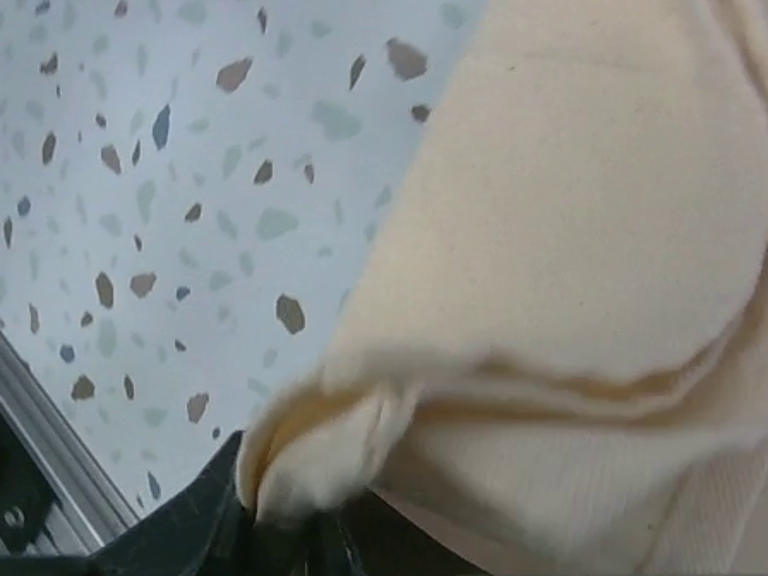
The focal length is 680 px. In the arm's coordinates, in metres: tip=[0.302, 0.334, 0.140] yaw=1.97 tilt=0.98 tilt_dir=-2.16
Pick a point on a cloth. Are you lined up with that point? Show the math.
Cloth: pixel (616, 179)
Going straight down, the gripper lands at: (501, 385)
Gap right in the image ≈ 0.051 m
Gap up in the image ≈ 0.061 m
Image right, in the arm's axes = (cos(yaw), sin(yaw)) = (cos(1.97), sin(1.97)) = (-0.389, 0.921)
Image up, in the arm's axes = (-sin(yaw), cos(yaw)) = (-0.921, -0.389)
Move = gap right × image right + gap up × image up = 0.051 × (-0.389, 0.921) + 0.061 × (-0.921, -0.389) = (-0.076, 0.023) m
New position = tip + move = (0.302, 0.334) + (-0.076, 0.023) = (0.226, 0.357) m
Length of the move = √((-0.076)² + 0.023²) = 0.079 m
Lined up (within 0.02 m)? 0.079 ≥ 0.02, so no
